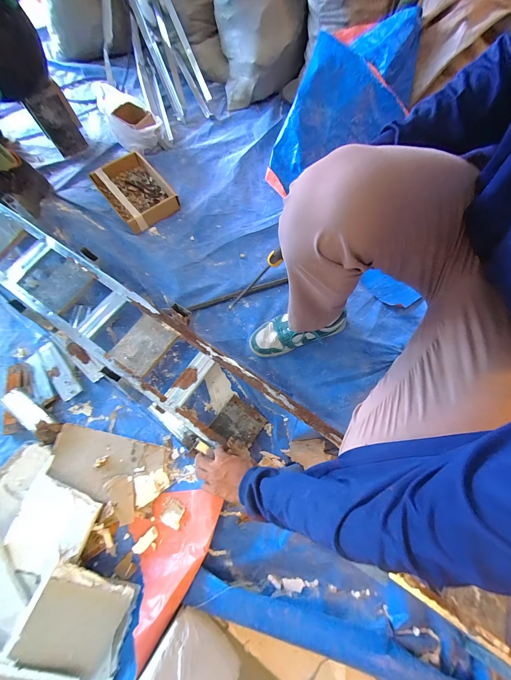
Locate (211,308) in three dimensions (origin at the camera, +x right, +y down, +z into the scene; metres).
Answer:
(-0.132, -0.096, 0.786)

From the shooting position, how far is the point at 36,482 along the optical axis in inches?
22.91

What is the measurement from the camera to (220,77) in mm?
1170

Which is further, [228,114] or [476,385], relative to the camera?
[228,114]

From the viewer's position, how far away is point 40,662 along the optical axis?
482mm

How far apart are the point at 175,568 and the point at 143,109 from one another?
1.421m

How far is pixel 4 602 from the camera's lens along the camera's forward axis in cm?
51.5

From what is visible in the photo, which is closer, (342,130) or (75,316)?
(75,316)

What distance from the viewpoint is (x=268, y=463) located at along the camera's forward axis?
63.5cm

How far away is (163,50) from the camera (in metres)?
0.987

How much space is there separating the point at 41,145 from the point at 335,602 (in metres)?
1.791

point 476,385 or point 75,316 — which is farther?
point 75,316

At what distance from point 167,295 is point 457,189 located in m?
0.714

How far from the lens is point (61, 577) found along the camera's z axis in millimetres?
489

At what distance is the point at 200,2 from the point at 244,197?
996mm

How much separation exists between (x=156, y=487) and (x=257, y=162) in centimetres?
111.1

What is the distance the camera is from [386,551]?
0.237 m

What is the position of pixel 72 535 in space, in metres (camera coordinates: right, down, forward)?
(-0.383, 0.409, 0.543)

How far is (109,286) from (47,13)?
1197 mm

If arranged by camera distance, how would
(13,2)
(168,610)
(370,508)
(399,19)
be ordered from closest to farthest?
(370,508)
(168,610)
(13,2)
(399,19)

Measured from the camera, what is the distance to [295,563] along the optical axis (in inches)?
22.43

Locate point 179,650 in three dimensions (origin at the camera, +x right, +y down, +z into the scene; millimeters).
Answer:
(-124, 511, 427)

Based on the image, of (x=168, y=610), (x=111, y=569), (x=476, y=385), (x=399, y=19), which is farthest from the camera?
(x=399, y=19)
